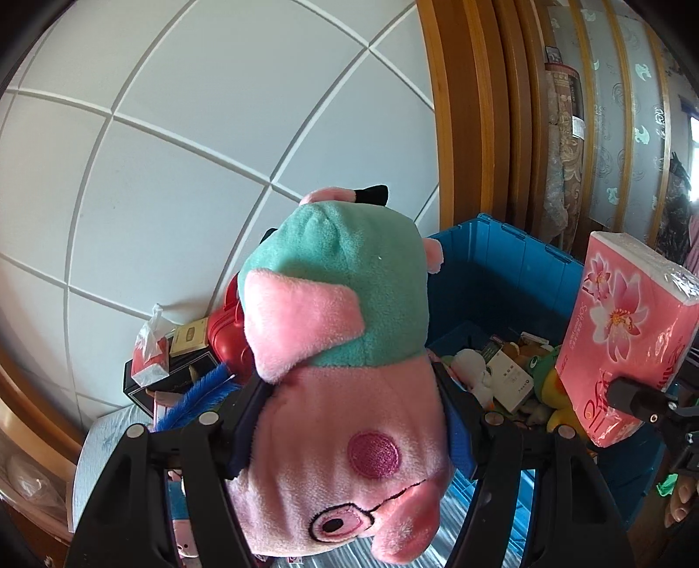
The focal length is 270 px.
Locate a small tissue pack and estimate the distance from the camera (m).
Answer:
(150,354), 0.413 m

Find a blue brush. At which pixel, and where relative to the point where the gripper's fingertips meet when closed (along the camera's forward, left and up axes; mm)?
(196,393), offset (296, 287, -148)

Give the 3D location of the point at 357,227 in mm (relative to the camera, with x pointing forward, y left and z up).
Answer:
(103, -3, 27)

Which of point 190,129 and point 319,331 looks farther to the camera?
point 190,129

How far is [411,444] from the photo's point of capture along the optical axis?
0.077 meters

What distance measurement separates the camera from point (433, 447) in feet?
0.254

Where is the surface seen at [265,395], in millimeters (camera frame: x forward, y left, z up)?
(90, 30, -36)

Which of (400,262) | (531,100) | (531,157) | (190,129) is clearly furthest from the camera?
(531,157)

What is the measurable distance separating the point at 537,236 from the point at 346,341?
99.2cm

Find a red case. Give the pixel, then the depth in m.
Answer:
(225, 337), 0.438 m

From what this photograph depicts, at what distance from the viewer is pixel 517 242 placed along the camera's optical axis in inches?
17.74

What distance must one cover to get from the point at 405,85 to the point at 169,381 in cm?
84.5

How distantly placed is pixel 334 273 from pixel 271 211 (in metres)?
0.482

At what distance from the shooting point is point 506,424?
0.069 m

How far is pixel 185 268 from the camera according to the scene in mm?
495

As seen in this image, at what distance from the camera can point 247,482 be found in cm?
6.7

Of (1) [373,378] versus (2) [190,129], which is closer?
(1) [373,378]

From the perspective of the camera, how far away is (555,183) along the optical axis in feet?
2.261

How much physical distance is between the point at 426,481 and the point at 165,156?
0.570 metres

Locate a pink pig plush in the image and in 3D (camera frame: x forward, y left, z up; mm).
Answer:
(345,393), at (86, 1, -32)

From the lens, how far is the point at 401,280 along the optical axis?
0.101 metres
